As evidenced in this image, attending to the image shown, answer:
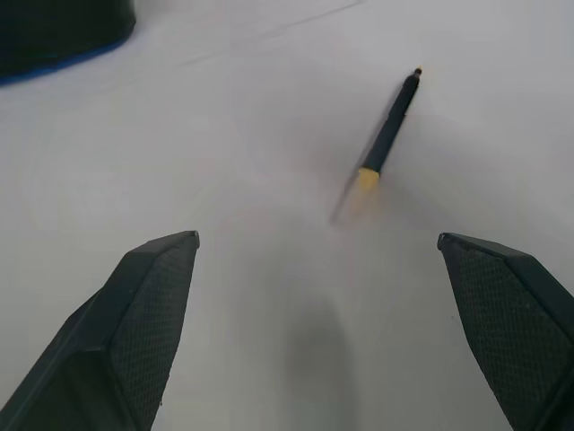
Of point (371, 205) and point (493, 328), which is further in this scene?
point (371, 205)

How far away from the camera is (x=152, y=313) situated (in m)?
0.07

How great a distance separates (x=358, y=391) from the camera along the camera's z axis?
0.395ft

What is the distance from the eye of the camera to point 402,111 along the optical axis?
0.680ft

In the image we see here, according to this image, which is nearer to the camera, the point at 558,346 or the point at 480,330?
the point at 558,346

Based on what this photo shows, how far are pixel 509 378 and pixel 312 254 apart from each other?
96mm

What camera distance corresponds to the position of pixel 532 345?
0.209ft

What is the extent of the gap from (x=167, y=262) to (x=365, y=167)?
0.426ft

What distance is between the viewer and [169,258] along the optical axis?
80 mm

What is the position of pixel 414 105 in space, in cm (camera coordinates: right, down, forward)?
(7.9, -6.9, 21.8)

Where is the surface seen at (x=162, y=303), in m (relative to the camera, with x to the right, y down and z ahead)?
(-0.026, 0.018, 0.074)

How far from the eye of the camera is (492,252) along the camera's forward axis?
0.257ft

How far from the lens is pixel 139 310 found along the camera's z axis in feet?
0.21

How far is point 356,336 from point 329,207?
0.217 feet

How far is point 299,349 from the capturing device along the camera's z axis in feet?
0.43

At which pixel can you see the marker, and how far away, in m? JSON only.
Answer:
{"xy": [387, 136], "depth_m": 0.196}

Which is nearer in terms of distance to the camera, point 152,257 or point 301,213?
point 152,257

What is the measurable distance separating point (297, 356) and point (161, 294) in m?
0.07
